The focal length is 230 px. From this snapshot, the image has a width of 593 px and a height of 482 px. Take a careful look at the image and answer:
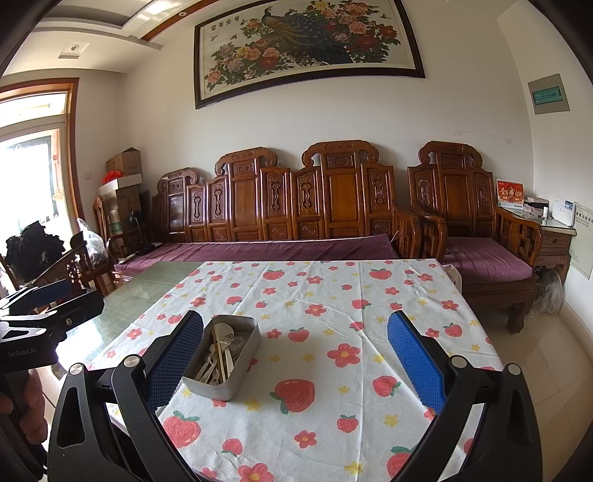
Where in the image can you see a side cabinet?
(552,237)

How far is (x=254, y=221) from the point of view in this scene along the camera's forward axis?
1629 millimetres

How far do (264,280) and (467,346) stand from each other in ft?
2.20

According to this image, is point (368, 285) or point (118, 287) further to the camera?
point (118, 287)

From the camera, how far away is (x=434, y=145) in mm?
1207

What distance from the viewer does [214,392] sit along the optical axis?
332 millimetres

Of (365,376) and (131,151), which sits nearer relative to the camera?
(365,376)

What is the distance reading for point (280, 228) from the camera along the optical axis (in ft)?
5.20

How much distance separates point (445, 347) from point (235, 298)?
0.61 meters

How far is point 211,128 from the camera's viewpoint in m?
1.57

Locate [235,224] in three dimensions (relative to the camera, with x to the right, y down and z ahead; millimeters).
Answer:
(-450, -197, 1675)

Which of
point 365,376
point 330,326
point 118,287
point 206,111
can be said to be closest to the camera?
point 365,376

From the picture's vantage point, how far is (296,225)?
5.092ft

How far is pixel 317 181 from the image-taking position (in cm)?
147.8

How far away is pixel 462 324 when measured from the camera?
43.6cm

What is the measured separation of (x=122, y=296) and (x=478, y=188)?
213.7 centimetres

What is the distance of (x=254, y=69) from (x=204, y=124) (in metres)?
0.61

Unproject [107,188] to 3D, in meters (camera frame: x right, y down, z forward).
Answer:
(-1.747, -0.572, 1.533)
